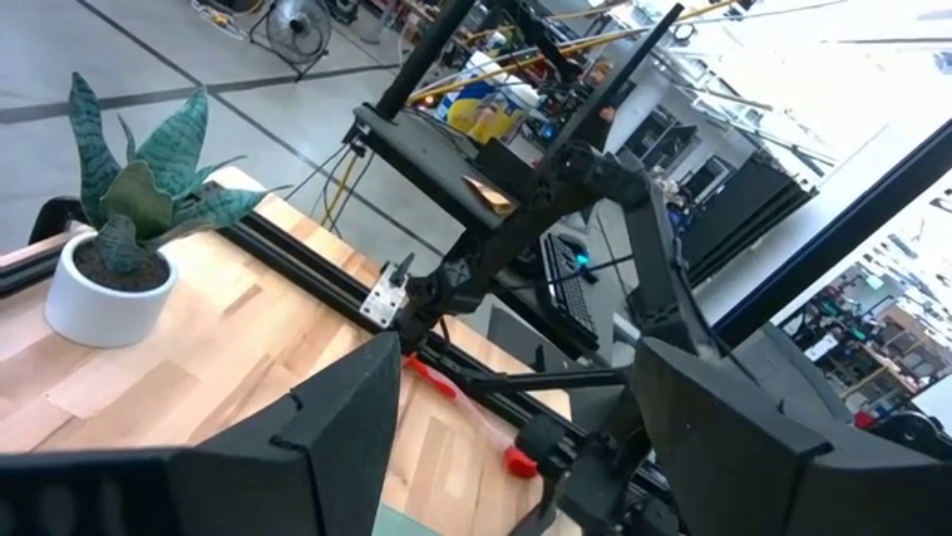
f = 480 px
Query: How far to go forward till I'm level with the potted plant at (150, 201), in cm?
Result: 28.9 centimeters
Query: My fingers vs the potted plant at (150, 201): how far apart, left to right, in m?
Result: Left: 0.280 meters
